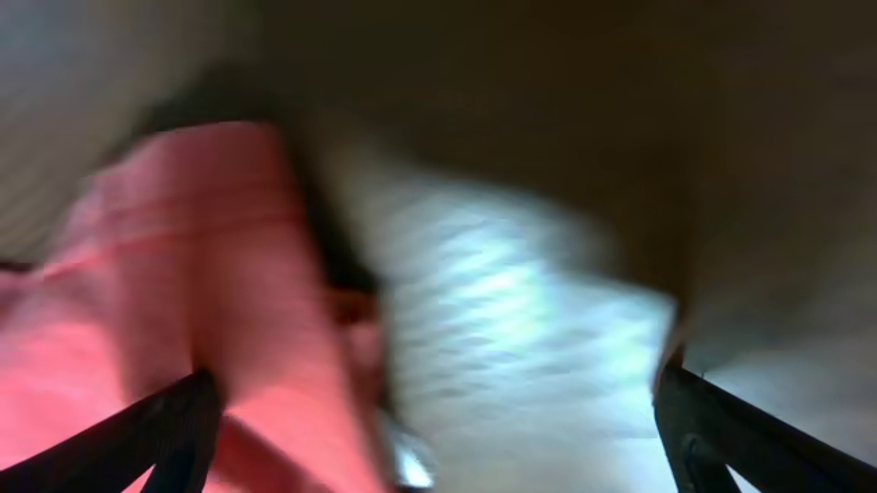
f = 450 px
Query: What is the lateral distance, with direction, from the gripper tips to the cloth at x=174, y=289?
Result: Left by 4.6 cm
